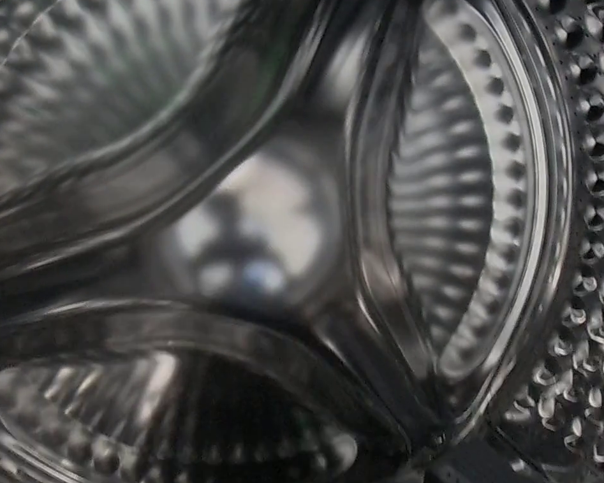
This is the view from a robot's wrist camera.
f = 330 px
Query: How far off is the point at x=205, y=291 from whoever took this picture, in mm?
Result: 171 mm
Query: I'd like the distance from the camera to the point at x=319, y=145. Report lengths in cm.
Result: 16.8 cm
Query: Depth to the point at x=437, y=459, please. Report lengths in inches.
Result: 8.9 in
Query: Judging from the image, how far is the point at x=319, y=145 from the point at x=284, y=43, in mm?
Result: 54 mm
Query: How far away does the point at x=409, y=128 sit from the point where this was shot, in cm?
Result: 19.1 cm
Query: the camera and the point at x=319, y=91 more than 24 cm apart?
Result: No
